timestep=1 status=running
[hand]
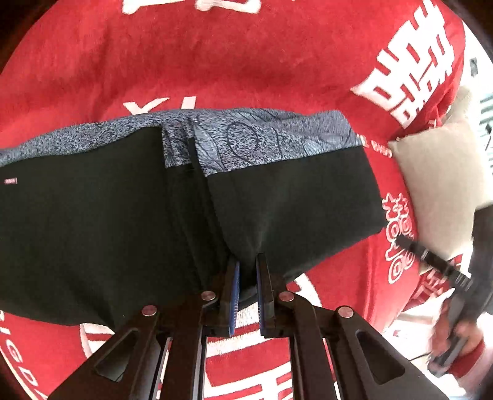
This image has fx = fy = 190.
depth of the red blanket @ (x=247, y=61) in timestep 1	0.182 meters
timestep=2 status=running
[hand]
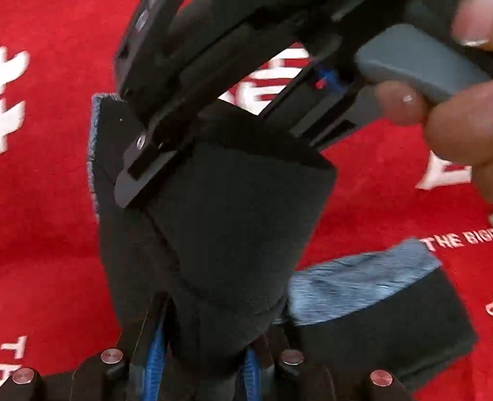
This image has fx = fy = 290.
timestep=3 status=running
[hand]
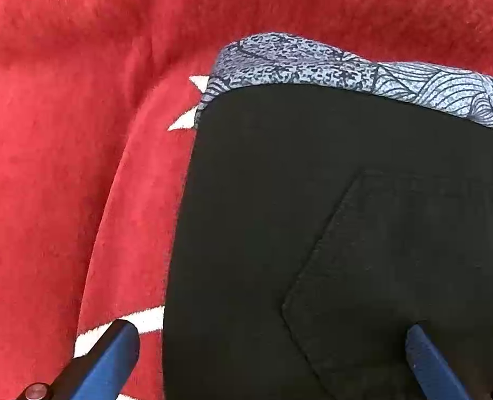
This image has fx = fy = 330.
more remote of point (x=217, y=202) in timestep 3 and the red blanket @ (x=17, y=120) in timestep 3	The red blanket @ (x=17, y=120) in timestep 3
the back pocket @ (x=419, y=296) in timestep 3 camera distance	0.096 meters
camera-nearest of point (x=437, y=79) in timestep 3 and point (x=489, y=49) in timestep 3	Point (x=437, y=79) in timestep 3
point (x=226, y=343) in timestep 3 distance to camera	0.095 meters
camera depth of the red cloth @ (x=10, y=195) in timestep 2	0.276 meters
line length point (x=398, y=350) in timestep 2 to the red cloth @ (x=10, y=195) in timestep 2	0.465 meters
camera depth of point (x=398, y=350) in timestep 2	0.229 meters
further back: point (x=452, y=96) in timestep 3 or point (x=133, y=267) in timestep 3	Point (x=133, y=267) in timestep 3
